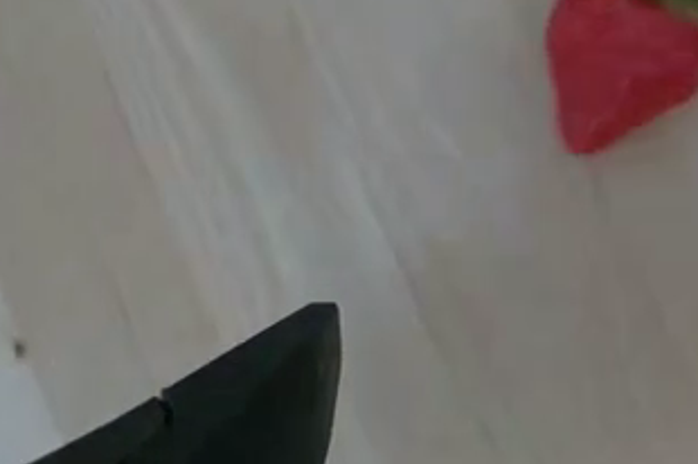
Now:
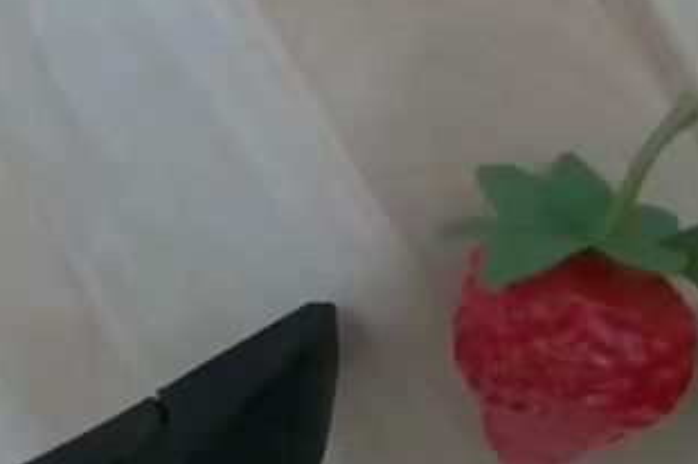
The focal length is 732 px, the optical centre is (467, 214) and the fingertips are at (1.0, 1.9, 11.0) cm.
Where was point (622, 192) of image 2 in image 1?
out of view
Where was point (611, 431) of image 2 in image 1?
[637, 114]
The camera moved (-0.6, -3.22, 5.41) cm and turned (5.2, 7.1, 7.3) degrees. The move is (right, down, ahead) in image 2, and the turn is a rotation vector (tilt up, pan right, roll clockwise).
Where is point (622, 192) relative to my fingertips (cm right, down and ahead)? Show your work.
Match in image 1: out of view, so can't triangulate
Depth ≈ 10.3 cm
Right of the camera = (x − centre x) × depth ÷ focal length = (622 − 467) × 10.3 ÷ 732 = 2.2 cm
Down from the camera = (y − centre y) × depth ÷ focal length = (192 − 214) × 10.3 ÷ 732 = -0.3 cm
From the fingertips = (right, down, depth) − fingertips = (2.2, -0.3, 10.3) − (1.0, 1.9, 11.0) = (1.2, -2.2, -0.7) cm
Between the fingers? no
